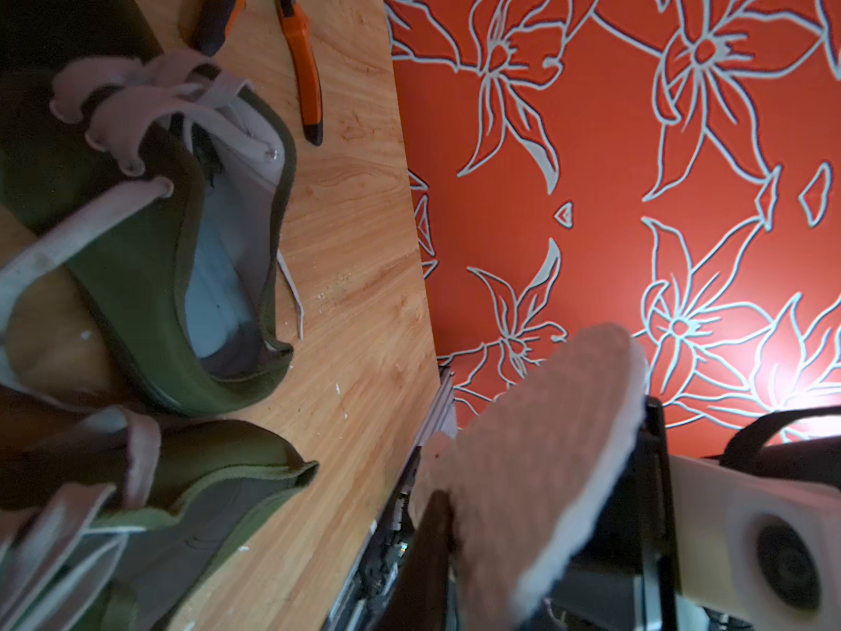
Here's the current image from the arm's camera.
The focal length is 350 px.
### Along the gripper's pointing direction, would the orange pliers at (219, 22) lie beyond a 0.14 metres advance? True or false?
true

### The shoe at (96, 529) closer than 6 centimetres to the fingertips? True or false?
false

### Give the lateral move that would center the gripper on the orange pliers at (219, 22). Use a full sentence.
The side-to-side move that centers the gripper on the orange pliers at (219, 22) is 16.5 centimetres to the left.

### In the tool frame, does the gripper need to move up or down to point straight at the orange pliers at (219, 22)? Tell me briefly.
Go up.

